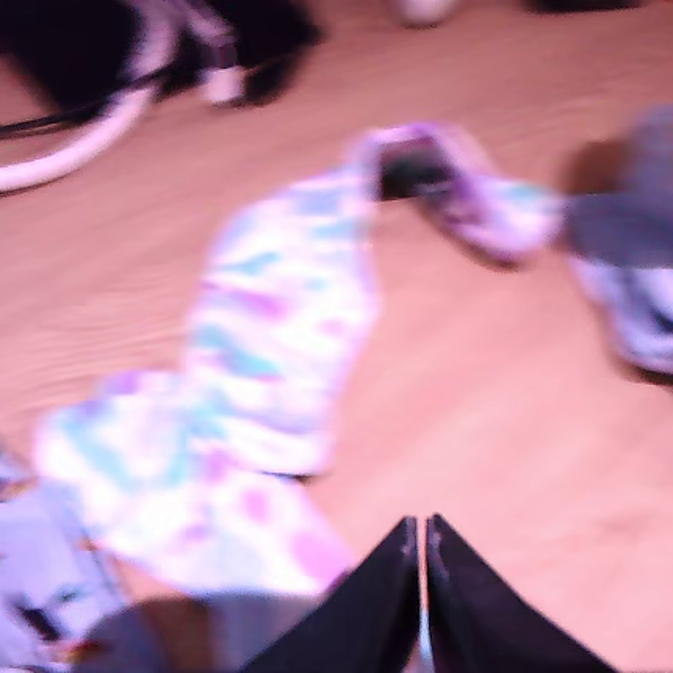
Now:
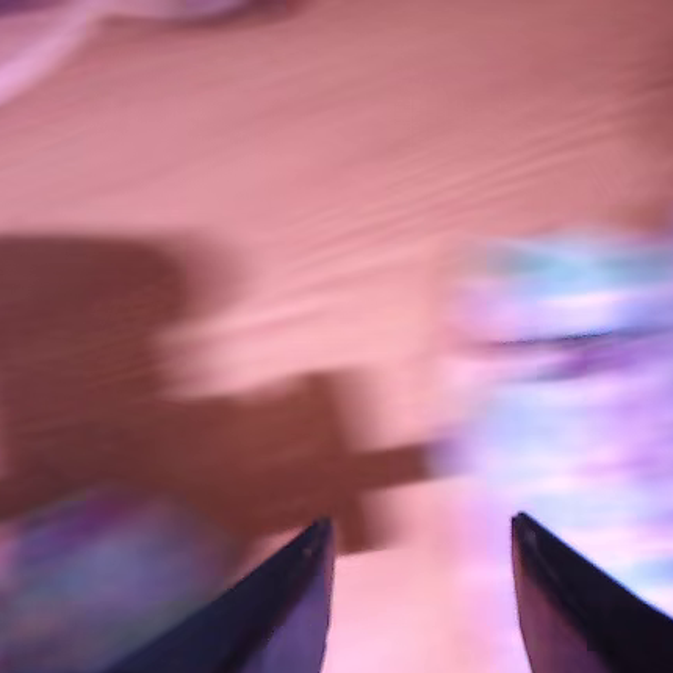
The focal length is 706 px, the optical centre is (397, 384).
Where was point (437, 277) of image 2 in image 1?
[383, 244]
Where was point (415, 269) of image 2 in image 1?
[365, 241]
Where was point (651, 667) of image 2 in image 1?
on the gripper
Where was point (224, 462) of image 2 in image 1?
hidden
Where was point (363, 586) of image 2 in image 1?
[350, 449]
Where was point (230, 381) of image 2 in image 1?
hidden
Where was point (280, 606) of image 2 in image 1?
on the gripper
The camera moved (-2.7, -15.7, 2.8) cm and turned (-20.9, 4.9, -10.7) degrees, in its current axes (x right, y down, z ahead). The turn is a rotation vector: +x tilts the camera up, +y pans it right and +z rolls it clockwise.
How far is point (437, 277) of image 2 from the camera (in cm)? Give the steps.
Match in image 1: (383, 244)
Lens distortion: small
Corrected for the turn = (383, 244) rotated by (20.9, -4.9, 10.7) degrees = (372, -65)
Disparity in y = -65 - 277 = -342 px
Pixels from centre = -65 - 384 = -449 px
Depth = (focal length * move down - pixels from centre * move ahead) / disparity = (706 * (-15.7) - (-449) * 2.8) / (-342) = (-11084.2 - (-1257.2)) / (-342) = -9827 / (-342) = 28.7 cm
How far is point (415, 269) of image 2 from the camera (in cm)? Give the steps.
Match in image 1: (365, 241)
Lens distortion: small
Corrected for the turn = (365, 241) rotated by (20.9, -4.9, 10.7) degrees = (352, -74)
Disparity in y = -74 - 269 = -343 px
Pixels from centre = -74 - 384 = -458 px
Depth = (focal length * move down - pixels from centre * move ahead) / disparity = (706 * (-15.7) - (-458) * 2.8) / (-343) = (-11084.2 - (-1282.4)) / (-343) = -9801.8 / (-343) = 28.6 cm
